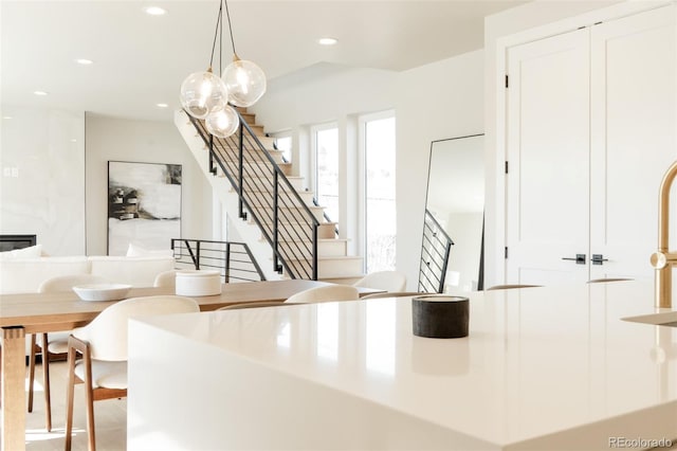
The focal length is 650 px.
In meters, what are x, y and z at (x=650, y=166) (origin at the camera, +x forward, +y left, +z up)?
(3.80, -1.83, 0.35)

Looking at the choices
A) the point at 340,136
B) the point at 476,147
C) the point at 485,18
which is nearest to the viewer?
the point at 485,18

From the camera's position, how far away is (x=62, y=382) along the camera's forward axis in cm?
457

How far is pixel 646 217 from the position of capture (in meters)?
3.83

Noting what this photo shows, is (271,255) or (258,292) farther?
(271,255)

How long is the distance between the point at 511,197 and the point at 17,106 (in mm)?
7677

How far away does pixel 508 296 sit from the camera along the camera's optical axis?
1.72 metres

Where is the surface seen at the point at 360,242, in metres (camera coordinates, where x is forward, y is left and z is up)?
(7.80, -0.26, -0.21)

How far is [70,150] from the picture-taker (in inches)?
385

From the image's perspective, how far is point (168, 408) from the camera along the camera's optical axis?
108cm

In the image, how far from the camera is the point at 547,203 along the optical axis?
441 cm

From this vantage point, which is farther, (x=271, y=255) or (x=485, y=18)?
(x=271, y=255)

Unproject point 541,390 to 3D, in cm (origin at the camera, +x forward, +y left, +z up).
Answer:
(71, -22, -18)

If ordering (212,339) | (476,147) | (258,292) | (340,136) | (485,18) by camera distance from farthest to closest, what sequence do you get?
(340,136)
(476,147)
(485,18)
(258,292)
(212,339)

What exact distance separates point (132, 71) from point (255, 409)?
6.65 m

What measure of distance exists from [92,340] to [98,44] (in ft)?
12.5

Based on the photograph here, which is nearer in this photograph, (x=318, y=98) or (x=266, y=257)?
(x=266, y=257)

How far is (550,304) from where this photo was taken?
156cm

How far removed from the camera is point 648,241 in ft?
12.4

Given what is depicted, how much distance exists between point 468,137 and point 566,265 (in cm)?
194

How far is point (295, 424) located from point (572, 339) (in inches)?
19.6

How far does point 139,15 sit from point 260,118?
4.79 metres

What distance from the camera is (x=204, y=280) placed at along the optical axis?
3479 mm
